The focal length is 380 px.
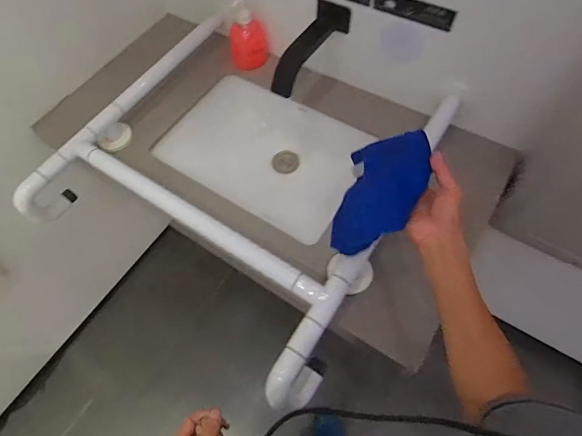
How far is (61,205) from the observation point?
815 mm

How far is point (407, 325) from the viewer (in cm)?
77.9

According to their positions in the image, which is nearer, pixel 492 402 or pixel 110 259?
pixel 492 402

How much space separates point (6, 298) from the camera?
45.19 inches

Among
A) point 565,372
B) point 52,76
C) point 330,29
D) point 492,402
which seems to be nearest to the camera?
point 492,402

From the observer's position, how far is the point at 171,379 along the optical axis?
1.43m

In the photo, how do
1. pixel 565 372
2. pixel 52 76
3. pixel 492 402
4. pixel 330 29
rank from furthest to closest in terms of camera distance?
1. pixel 565 372
2. pixel 52 76
3. pixel 330 29
4. pixel 492 402

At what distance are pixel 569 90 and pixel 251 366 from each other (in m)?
1.32

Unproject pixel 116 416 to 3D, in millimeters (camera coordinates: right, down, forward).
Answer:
(-636, 719, 1360)

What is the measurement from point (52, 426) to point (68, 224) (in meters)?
0.75

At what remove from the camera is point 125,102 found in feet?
2.68

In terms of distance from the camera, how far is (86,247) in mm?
1342

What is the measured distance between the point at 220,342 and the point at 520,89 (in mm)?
1297

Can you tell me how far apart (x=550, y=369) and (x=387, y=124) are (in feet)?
3.65

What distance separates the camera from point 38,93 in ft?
2.95

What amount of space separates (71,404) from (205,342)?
53.0 cm

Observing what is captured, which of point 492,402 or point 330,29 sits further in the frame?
point 330,29

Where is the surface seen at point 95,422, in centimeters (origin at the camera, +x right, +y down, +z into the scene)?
(-71.1, 74.1, 135.7)

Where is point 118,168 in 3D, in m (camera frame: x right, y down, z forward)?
(-0.334, -0.096, 0.708)

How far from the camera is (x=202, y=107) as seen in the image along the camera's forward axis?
93.8 cm

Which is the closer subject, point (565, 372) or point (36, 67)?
point (36, 67)

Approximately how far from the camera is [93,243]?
1.36 meters

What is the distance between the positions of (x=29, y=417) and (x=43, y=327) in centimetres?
35.0
